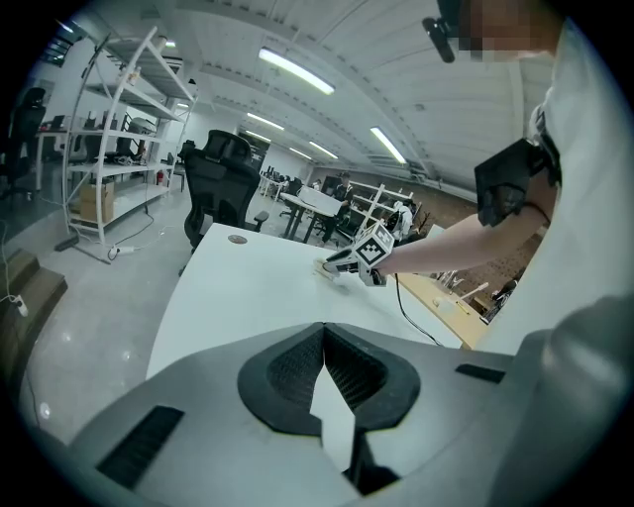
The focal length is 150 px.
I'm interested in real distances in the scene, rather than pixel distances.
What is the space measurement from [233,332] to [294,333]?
15.9 centimetres

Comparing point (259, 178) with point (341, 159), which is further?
point (341, 159)

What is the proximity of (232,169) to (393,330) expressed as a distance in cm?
98.2

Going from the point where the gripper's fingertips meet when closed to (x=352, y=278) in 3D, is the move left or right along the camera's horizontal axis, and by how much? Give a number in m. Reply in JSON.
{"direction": "right", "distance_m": 0.107}

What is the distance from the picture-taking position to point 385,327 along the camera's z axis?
0.341m

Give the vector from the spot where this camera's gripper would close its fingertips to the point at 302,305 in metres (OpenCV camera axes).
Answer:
(-0.044, 0.060, 0.191)

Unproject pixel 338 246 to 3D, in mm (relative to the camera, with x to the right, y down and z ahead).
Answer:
(466, -137, 3722)

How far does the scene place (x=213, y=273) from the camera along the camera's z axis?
0.261m

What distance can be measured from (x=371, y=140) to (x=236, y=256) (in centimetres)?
428.8

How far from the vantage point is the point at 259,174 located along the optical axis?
743 millimetres

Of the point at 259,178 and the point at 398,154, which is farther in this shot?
the point at 398,154

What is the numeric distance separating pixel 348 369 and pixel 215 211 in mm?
1062

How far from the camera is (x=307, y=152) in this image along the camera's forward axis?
511.8cm

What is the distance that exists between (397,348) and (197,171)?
3.483ft

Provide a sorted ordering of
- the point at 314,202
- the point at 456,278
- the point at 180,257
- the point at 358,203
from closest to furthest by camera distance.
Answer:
the point at 456,278, the point at 180,257, the point at 314,202, the point at 358,203

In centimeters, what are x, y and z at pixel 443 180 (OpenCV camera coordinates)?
(311.4, -179.0, 293.3)

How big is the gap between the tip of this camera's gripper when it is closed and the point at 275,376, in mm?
61

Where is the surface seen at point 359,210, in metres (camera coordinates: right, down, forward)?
(1.216, -1.272, 4.455)

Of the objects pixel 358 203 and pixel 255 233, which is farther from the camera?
pixel 358 203

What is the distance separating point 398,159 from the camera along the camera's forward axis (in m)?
2.794

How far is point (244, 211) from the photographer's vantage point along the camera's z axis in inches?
34.35

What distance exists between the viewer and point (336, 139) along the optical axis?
390.4cm

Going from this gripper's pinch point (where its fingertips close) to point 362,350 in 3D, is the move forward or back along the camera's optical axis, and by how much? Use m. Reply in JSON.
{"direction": "back", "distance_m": 0.041}

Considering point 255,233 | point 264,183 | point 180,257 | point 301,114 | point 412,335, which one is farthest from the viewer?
point 264,183

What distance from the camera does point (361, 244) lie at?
336 millimetres

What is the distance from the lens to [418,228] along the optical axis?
325.4 centimetres

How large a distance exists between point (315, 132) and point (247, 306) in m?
5.363
